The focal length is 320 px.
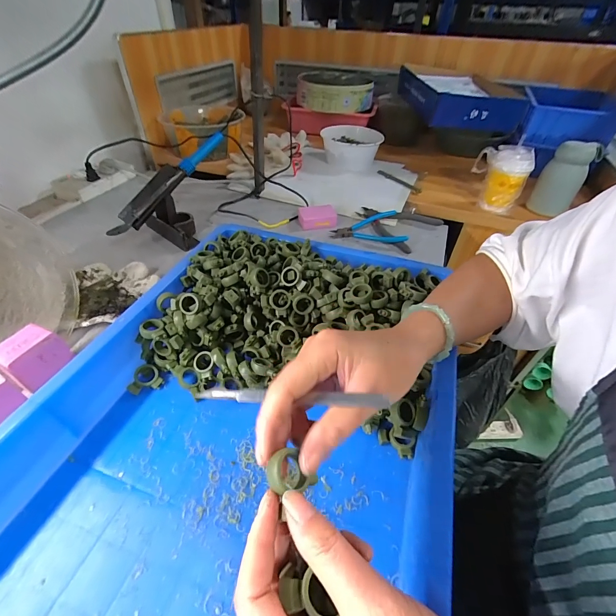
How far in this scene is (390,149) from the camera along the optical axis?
1.03 meters

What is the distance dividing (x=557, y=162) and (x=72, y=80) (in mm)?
1157

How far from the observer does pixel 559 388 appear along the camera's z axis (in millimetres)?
324

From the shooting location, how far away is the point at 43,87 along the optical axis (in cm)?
77.9

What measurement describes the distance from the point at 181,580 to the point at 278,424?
182 mm

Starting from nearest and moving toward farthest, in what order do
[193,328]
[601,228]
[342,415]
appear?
[342,415]
[601,228]
[193,328]

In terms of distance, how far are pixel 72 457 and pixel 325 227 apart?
0.55 metres

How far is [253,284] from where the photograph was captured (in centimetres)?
40.9

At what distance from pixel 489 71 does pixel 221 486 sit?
127.3cm

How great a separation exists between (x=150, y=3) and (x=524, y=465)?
1.54 metres

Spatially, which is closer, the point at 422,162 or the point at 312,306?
the point at 312,306

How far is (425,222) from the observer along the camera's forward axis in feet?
2.29

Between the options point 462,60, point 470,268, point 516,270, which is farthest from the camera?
point 462,60

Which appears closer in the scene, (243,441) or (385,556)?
(385,556)

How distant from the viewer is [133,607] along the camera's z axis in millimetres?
247

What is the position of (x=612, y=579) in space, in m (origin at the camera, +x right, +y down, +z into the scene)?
(0.179, 0.160, 0.188)

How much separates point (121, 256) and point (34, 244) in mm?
199

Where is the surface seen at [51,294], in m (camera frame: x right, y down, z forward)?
(-0.342, -0.018, 0.426)

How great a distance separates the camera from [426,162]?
950 millimetres

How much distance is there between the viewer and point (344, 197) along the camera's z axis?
75.3 cm

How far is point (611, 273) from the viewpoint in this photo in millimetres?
248

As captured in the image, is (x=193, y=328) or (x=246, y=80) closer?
(x=193, y=328)

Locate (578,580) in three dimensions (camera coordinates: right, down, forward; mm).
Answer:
(176, 178, 208)
